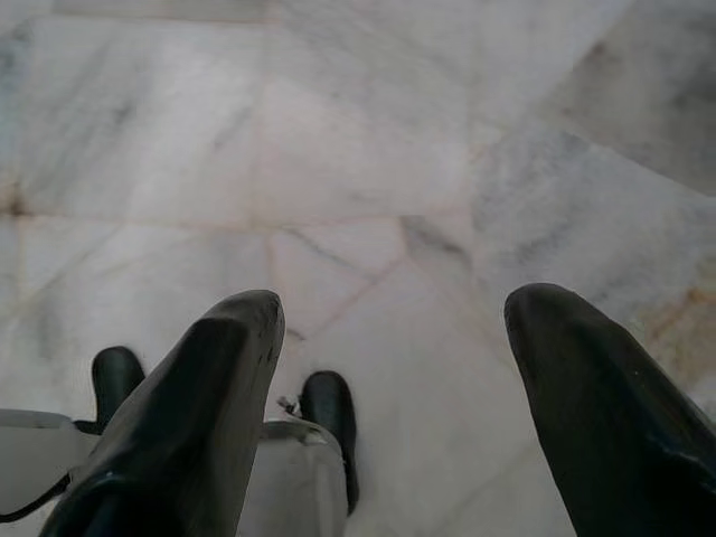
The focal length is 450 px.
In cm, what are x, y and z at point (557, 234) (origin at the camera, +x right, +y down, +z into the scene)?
(28.5, -4.5, 63.5)

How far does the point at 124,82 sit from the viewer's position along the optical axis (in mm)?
680

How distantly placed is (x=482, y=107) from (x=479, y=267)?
236 mm

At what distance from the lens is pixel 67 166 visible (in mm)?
670

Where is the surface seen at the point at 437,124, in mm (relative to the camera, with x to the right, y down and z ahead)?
(118, -206, 654)

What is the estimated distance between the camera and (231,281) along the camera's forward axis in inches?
25.47

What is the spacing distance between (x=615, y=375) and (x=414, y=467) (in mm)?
615

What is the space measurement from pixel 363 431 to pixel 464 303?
22.8 centimetres

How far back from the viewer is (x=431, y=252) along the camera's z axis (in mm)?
640

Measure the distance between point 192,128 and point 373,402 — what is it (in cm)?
48.1

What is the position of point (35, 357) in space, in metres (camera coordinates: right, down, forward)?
(-0.468, 0.133, 0.648)

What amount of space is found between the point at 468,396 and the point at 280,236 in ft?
1.145

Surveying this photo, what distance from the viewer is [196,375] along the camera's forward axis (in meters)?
0.064

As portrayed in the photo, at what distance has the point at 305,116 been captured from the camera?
0.662m

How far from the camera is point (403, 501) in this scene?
0.617m

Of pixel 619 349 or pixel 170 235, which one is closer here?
pixel 619 349

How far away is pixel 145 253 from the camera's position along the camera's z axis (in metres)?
0.654

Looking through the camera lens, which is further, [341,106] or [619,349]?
[341,106]

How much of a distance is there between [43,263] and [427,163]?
585 mm

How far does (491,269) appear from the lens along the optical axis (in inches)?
24.98

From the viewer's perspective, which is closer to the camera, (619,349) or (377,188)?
(619,349)
